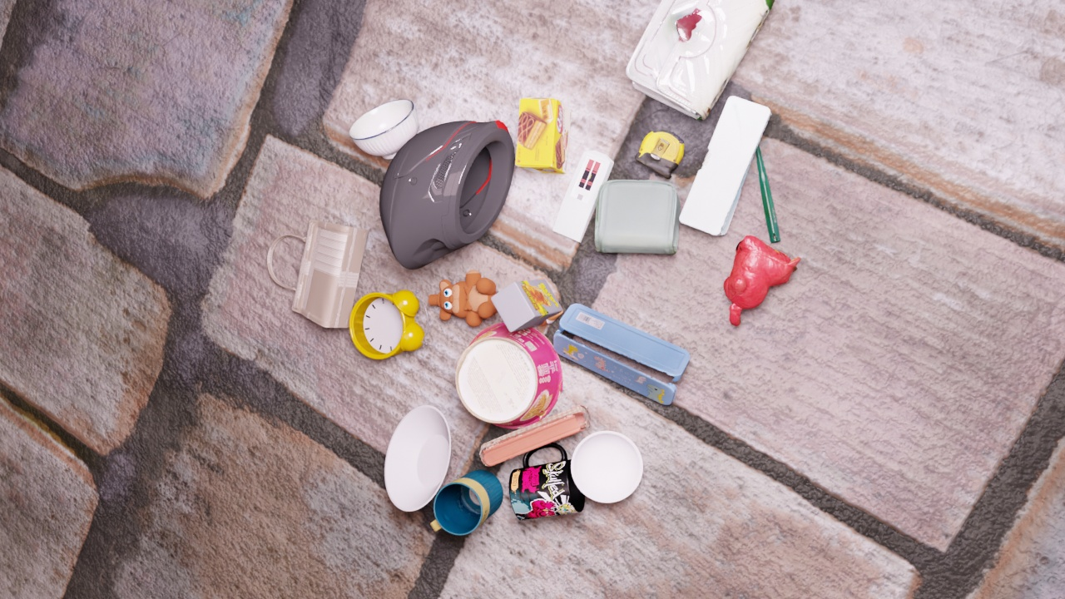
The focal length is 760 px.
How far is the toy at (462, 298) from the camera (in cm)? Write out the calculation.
Endpoints: (429, 295), (494, 295)
True size ≈ 10.7 cm
Size in the image = 494 - 429 = 65 px
Depth = focal length * true size / size in the image = 760 * 10.7 / 65 = 125.1 cm
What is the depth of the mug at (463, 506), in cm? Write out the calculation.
Endpoints: (434, 529), (496, 476)
True size ≈ 13.2 cm
Size in the image = sqrt((496 - 434)^2 + (529 - 476)^2) = 82 px
Depth = focal length * true size / size in the image = 760 * 13.2 / 82 = 122.3 cm
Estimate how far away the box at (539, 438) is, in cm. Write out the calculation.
Endpoints: (479, 457), (587, 414)
True size ≈ 18.7 cm
Size in the image = sqrt((587 - 479)^2 + (457 - 414)^2) = 116 px
Depth = focal length * true size / size in the image = 760 * 18.7 / 116 = 122.5 cm
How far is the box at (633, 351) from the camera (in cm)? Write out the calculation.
Endpoints: (559, 325), (681, 378)
True size ≈ 20.8 cm
Size in the image = sqrt((681 - 559)^2 + (378 - 325)^2) = 133 px
Depth = focal length * true size / size in the image = 760 * 20.8 / 133 = 118.9 cm
